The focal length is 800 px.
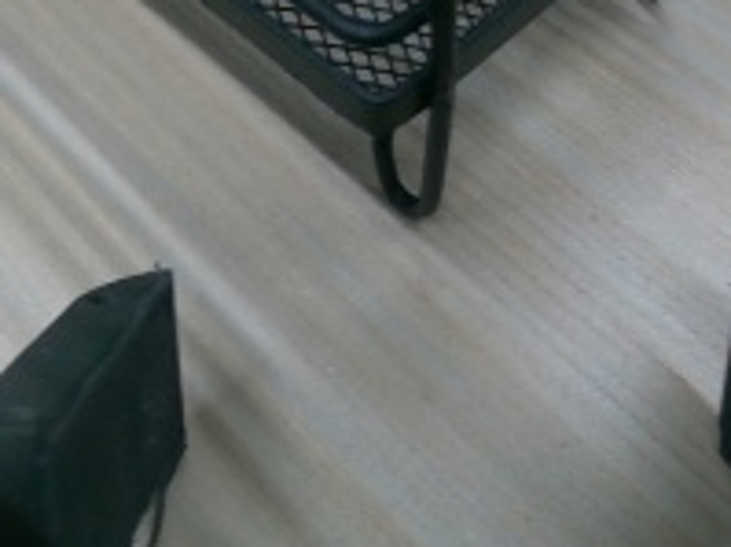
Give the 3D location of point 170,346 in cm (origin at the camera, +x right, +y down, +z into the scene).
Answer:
(-2.1, 0.8, 8.6)

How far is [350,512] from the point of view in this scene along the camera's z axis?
10.0 centimetres

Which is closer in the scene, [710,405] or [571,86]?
[710,405]

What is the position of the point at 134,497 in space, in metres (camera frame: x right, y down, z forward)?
(-0.022, 0.021, 0.075)

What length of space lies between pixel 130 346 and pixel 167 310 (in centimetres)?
1.1

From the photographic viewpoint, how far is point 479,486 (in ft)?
0.331

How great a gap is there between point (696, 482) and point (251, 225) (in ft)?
0.232

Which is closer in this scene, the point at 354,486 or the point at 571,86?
the point at 354,486

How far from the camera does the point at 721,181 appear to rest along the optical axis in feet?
0.399

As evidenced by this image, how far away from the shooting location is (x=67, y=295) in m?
0.116

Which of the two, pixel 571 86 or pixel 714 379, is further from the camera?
pixel 571 86

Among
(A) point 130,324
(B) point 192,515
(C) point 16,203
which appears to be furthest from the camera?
(C) point 16,203

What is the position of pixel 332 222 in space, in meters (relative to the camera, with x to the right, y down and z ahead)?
(-0.005, -0.008, 0.120)

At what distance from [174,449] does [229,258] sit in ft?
0.099

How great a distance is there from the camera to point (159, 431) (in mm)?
82

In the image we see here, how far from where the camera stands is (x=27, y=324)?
114 mm

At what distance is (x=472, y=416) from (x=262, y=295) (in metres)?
0.034

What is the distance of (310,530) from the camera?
99 mm

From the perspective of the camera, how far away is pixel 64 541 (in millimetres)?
62

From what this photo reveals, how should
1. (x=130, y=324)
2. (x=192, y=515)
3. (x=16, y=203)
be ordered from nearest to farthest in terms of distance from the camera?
(x=130, y=324) → (x=192, y=515) → (x=16, y=203)

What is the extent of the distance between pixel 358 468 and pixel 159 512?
25mm

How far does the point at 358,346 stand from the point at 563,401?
29mm

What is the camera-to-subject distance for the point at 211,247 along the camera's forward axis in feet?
0.389
